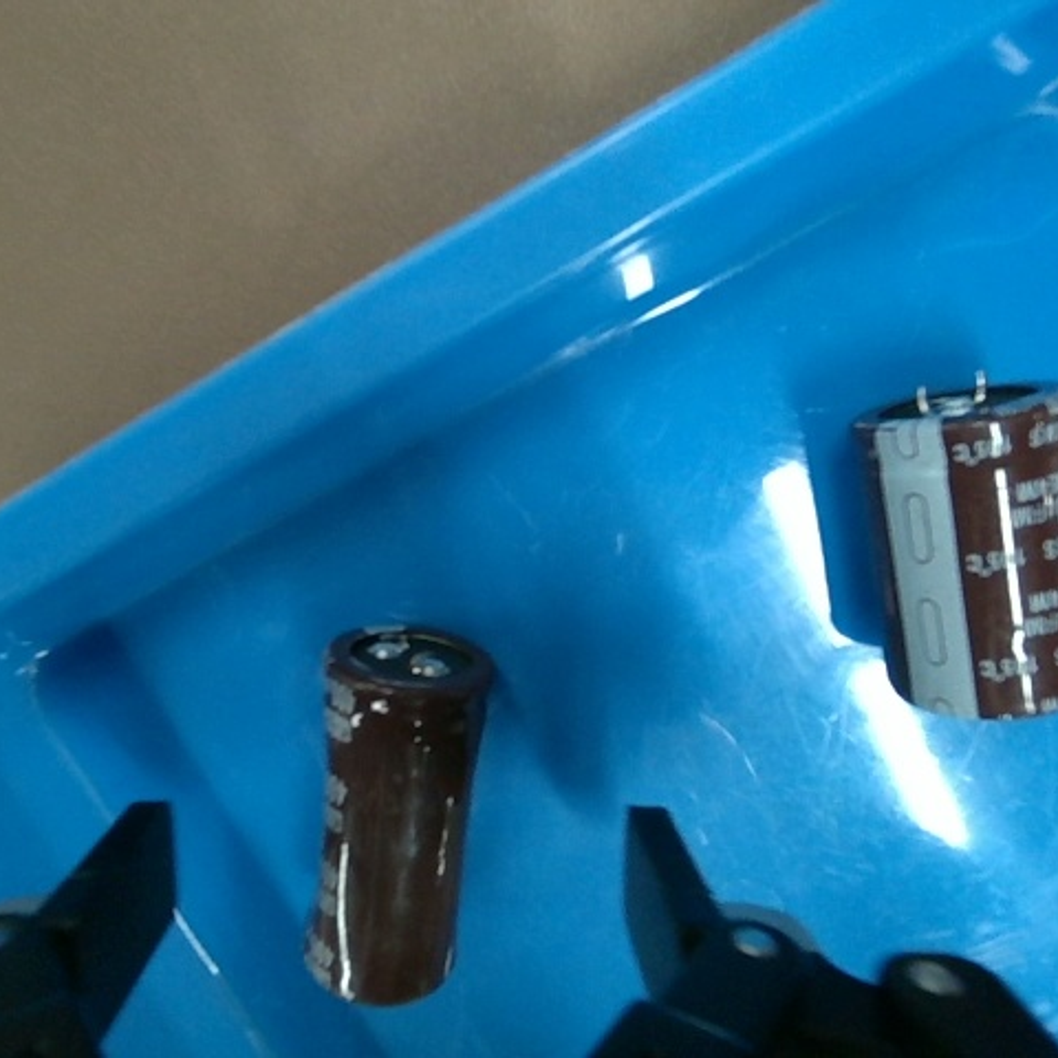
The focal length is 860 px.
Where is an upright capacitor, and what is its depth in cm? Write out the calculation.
Position in the image: (397, 812)
Edges: (388, 1005), (412, 627)
Span in the image = √((412 − 388)² + (1005 − 627)²) = 379 px
True span ≈ 6.6 cm
Depth = focal length × true span / span in the image = 860 × 6.6 / 379 = 15.0 cm
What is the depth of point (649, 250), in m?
0.119
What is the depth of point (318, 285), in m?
0.151
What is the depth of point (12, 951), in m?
0.106
